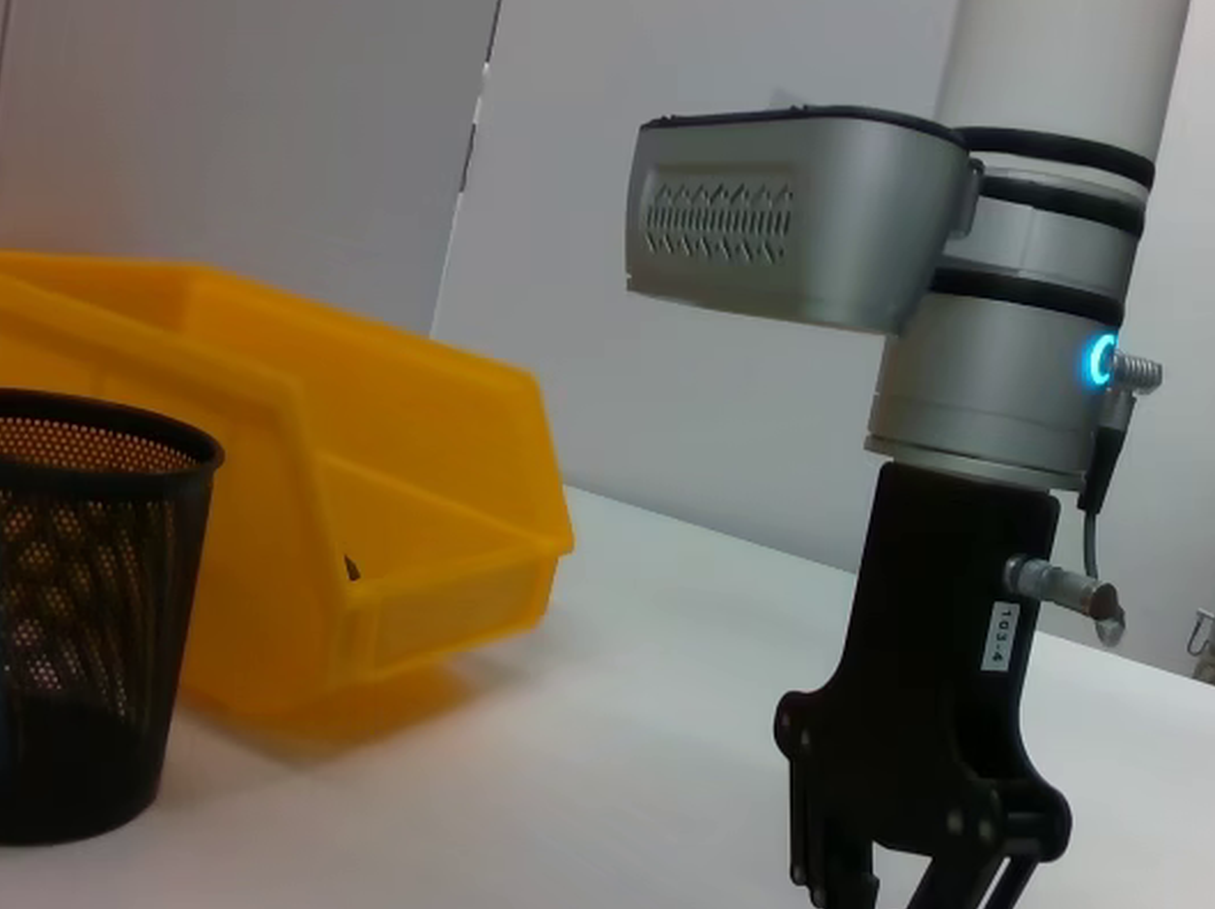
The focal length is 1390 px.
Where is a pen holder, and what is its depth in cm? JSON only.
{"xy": [60, 604], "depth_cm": 36.3}
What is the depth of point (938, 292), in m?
0.311
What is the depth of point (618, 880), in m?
0.425
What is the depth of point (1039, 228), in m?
0.303
